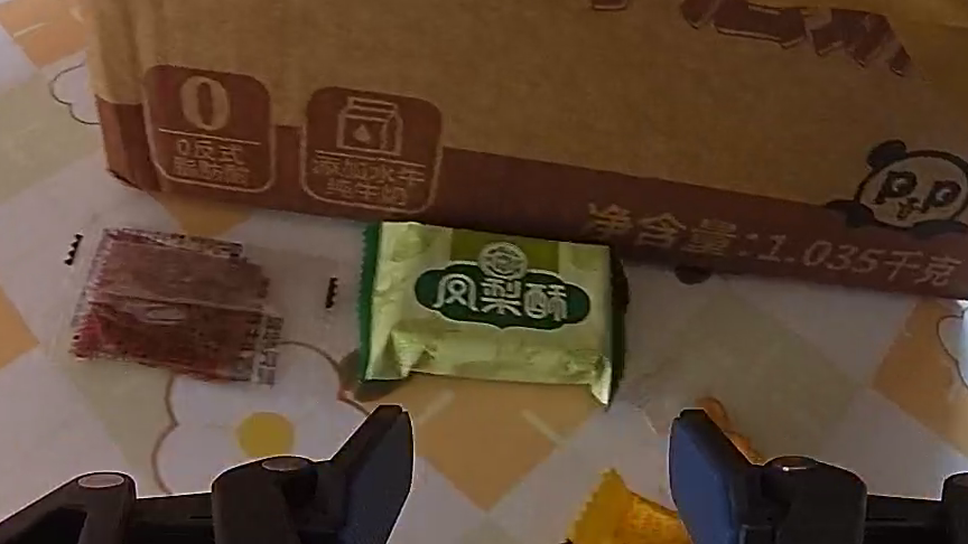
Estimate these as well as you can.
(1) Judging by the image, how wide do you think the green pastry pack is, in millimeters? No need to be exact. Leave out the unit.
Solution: 41
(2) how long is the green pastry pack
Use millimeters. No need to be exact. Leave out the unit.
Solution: 69
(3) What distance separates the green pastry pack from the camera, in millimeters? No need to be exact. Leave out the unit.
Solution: 221
